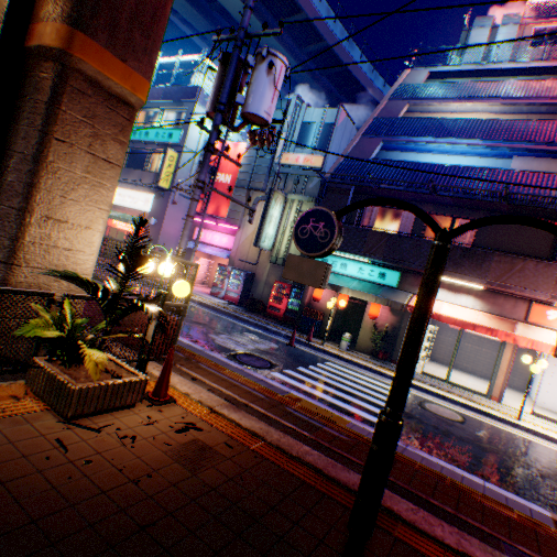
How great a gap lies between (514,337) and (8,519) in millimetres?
13894

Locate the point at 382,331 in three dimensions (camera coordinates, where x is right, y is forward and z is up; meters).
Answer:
(4.83, 15.90, -2.46)

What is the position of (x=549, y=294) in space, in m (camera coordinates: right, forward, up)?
(9.23, 11.33, -0.54)

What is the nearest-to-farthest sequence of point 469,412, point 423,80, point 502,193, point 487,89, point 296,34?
1. point 469,412
2. point 502,193
3. point 487,89
4. point 423,80
5. point 296,34

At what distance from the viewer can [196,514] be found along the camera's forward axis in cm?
335

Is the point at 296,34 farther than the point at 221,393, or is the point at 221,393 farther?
the point at 296,34

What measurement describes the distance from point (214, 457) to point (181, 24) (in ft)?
159

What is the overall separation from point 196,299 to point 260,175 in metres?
8.62

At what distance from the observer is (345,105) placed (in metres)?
41.9

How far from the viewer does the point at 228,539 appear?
3129 millimetres

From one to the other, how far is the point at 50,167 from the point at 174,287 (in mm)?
2490

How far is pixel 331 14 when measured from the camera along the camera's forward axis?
3276 centimetres

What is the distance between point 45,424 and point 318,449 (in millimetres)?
3519

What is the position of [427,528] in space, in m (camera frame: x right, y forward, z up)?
(1.69, 3.84, -2.84)

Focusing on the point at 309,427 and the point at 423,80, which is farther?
the point at 423,80

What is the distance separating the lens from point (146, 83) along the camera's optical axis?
623cm

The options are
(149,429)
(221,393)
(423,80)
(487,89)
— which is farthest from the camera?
(423,80)

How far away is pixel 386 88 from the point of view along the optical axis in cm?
4082

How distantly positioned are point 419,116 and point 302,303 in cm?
1286

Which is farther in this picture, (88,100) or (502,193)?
(502,193)

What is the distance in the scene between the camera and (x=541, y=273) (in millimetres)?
11534

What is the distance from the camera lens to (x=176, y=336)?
288 inches

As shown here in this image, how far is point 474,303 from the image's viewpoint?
13.4 metres
